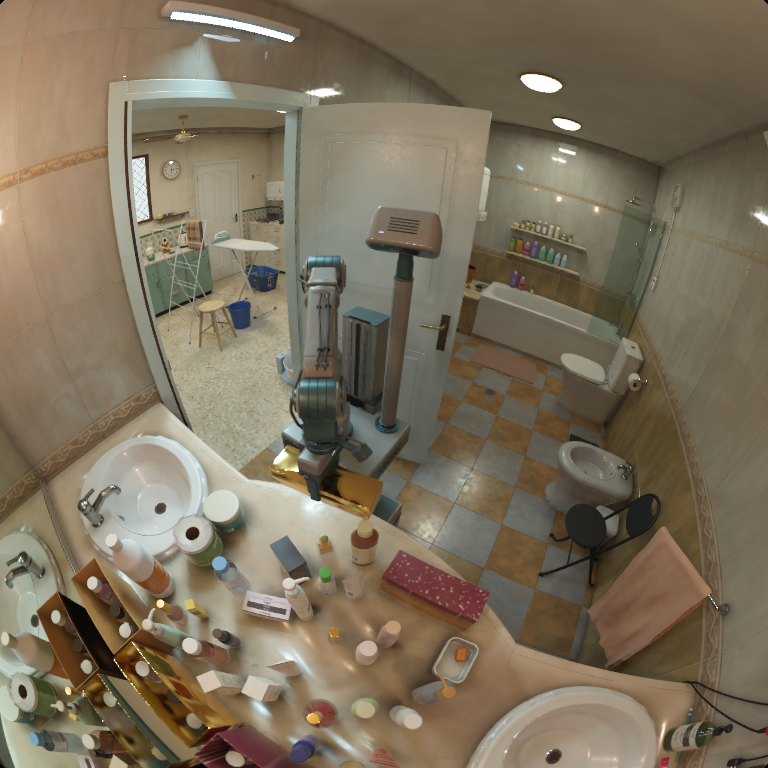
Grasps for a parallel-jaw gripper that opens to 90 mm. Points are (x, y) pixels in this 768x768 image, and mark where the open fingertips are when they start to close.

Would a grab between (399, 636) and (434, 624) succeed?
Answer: No

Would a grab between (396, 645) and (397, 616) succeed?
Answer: Yes

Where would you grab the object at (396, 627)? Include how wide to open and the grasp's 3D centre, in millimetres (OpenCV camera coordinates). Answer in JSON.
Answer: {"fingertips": [[382, 621], [399, 641]], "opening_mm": 55, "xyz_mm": [13, 475, 500]}

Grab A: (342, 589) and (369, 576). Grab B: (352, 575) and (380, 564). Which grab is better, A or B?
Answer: A

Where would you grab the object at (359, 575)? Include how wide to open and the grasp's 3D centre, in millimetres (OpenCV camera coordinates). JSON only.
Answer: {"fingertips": [[339, 589], [369, 571]], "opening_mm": 80, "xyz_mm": [-63, 421, 609]}

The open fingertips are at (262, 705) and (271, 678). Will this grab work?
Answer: Yes

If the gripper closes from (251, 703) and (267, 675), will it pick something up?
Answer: Yes

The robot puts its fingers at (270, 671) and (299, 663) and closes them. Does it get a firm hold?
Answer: Yes

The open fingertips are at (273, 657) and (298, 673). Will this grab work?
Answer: Yes

